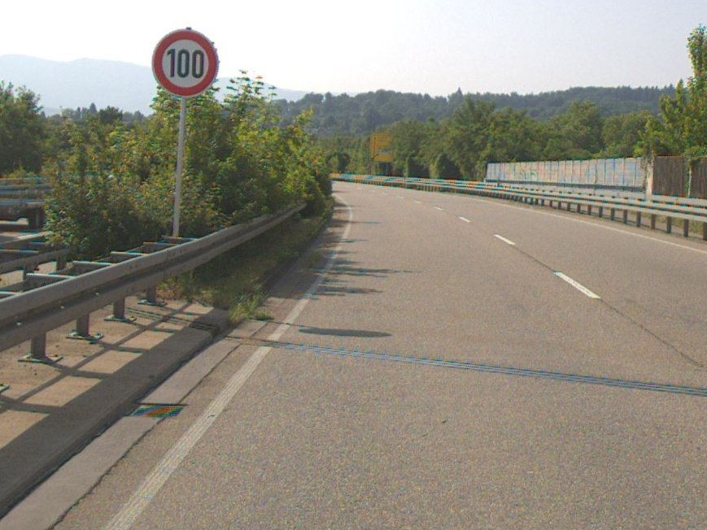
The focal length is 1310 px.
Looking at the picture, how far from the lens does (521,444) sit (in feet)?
25.1

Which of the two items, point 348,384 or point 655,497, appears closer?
point 655,497

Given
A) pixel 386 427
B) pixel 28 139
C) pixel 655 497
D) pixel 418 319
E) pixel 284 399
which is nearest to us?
pixel 655 497

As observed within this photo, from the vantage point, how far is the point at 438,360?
11.3 m

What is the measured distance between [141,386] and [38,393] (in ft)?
2.61

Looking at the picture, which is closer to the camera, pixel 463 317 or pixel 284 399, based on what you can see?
pixel 284 399

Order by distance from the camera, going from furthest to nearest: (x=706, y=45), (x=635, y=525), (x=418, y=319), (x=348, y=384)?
(x=706, y=45) → (x=418, y=319) → (x=348, y=384) → (x=635, y=525)

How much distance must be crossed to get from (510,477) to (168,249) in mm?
7978

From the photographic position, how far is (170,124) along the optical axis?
19576 millimetres

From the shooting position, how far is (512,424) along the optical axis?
8.31 meters

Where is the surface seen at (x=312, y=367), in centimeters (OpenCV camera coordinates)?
(-33, 79, 1081)

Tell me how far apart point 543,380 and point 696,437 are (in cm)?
253

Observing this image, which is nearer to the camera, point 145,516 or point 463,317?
point 145,516

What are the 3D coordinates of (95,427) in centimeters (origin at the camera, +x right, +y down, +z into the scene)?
(-148, 89, 783)

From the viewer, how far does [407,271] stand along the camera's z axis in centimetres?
2125

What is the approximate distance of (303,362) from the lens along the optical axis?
11150 millimetres

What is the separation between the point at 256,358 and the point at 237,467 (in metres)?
4.09

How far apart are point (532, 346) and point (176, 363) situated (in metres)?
3.49

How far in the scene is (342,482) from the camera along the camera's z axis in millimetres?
6786

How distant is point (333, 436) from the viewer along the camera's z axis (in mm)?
8007

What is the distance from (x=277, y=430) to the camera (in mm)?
8188

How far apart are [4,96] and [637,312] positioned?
66.0m

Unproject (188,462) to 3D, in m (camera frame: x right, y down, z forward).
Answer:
(-0.88, 1.01, 7.26)
